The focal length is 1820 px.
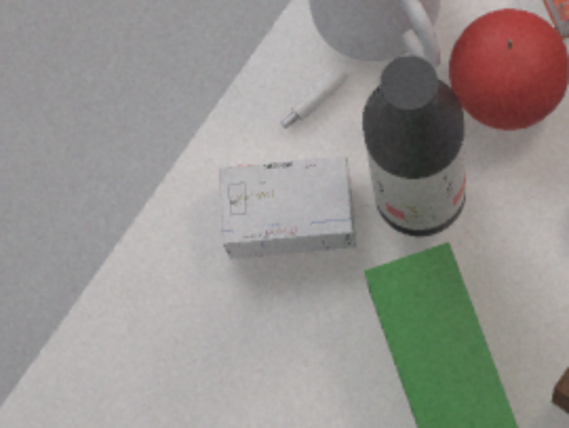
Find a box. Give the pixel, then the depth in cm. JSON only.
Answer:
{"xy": [287, 207], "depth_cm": 107.8}

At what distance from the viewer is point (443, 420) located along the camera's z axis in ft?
3.328

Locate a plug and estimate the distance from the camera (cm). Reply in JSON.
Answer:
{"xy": [315, 98], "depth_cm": 111.9}

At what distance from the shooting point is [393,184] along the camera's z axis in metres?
1.013

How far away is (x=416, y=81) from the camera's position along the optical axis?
3.069ft

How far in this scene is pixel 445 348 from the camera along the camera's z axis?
1027mm

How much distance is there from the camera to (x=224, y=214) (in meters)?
1.081

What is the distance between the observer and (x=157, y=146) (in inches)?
82.25

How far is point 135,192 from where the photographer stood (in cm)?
207.4
